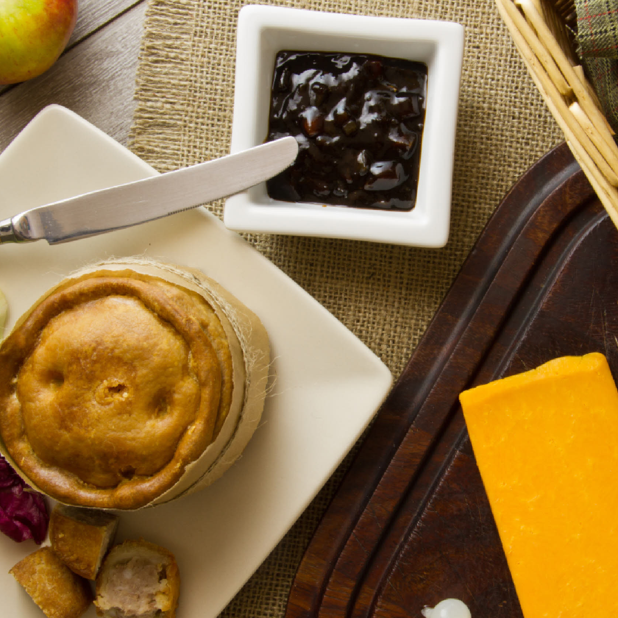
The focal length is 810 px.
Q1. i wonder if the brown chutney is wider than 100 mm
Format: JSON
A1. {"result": false}

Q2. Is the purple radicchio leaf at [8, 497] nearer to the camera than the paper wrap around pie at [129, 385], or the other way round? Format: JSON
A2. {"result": "paper wrap around pie"}

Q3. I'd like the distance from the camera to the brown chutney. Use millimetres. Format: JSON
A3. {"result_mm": 324}

